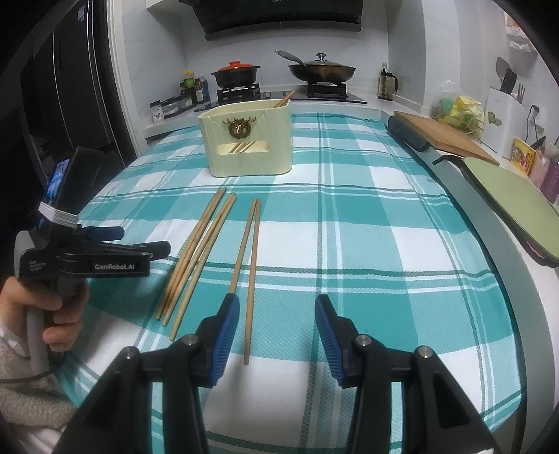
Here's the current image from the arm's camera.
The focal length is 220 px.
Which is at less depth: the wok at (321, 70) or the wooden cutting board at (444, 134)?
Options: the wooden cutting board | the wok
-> the wooden cutting board
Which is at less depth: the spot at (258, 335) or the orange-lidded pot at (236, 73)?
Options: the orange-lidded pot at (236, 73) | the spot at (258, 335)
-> the spot at (258, 335)
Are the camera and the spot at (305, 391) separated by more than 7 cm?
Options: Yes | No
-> Yes
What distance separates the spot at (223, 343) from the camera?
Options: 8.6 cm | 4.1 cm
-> 8.6 cm
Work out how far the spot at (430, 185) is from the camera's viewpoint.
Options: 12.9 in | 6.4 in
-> 12.9 in
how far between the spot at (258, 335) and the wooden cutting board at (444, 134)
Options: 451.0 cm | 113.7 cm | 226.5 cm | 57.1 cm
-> 57.1 cm
